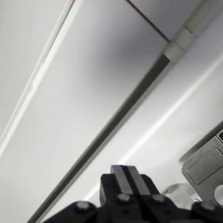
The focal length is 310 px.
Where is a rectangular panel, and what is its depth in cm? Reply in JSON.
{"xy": [208, 165], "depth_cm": 45.3}
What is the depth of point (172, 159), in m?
0.470
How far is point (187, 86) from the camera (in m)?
0.352
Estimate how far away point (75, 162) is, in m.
0.517
